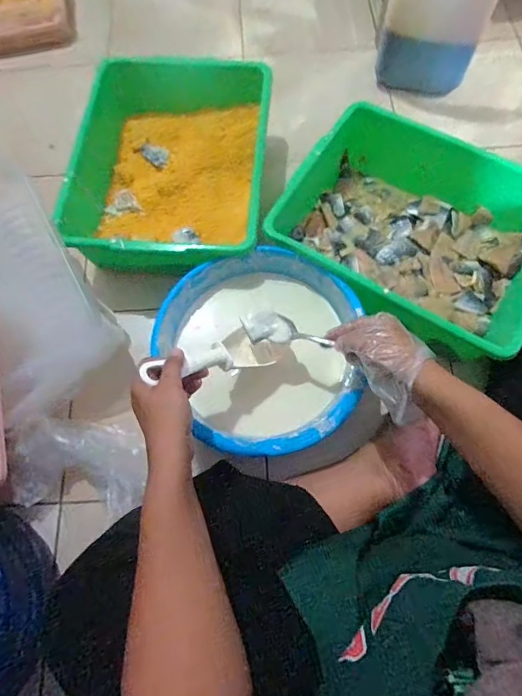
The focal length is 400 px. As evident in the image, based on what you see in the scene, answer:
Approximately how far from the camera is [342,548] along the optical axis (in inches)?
17.70

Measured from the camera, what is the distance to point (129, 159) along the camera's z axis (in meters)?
0.746

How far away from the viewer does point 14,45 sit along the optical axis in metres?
0.883

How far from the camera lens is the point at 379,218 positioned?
27.51 inches

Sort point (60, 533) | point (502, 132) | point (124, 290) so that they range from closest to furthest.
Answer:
1. point (60, 533)
2. point (124, 290)
3. point (502, 132)

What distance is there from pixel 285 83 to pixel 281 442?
0.812 m

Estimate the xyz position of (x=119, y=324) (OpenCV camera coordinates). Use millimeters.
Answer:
(-230, -38, 646)

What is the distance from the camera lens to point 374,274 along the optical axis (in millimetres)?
662

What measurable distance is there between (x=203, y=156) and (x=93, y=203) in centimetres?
21.9

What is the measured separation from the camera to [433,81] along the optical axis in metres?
0.810

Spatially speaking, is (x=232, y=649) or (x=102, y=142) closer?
(x=232, y=649)

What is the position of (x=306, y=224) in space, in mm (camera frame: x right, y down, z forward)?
(79, -212, 682)

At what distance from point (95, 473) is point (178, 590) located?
273mm

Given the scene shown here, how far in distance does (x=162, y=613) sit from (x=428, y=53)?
3.242 feet

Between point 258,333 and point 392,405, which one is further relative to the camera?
point 258,333

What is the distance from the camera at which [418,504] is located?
0.485 m

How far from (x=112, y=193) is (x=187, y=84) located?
0.771 feet

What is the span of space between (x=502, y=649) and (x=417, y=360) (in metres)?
0.239

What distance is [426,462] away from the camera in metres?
0.527

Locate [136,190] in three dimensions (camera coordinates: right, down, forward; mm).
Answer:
(-226, -287, 722)

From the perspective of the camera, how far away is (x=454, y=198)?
69.6 centimetres

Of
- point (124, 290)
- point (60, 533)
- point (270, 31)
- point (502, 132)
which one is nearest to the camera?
point (60, 533)
